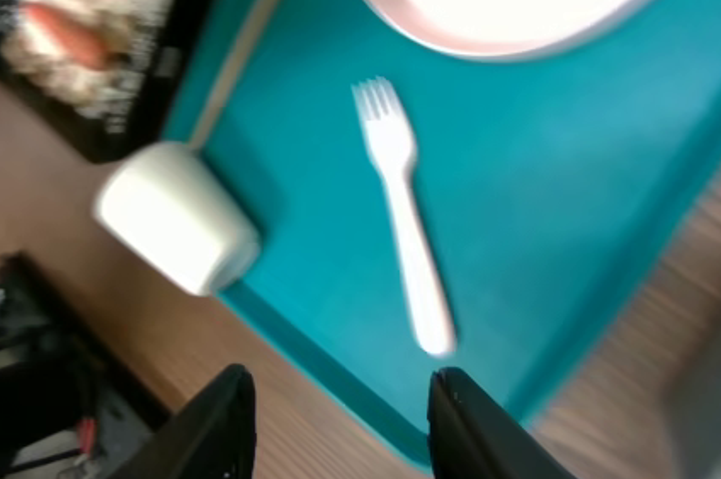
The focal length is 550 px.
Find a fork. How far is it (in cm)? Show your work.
Pixel: (385, 124)
Endpoints: (374, 81), (444, 354)
Apparent span = √((444 − 374)² + (354 − 81)²) = 282 px
Physical span ≈ 16.4 cm
Distance = focal length × physical span ÷ apparent span = 550 × 16.4 ÷ 282 = 32.0 cm
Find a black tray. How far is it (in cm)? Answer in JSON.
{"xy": [104, 146], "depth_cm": 41.6}
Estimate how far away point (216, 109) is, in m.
0.393
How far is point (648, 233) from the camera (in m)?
0.258
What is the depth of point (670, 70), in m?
0.255
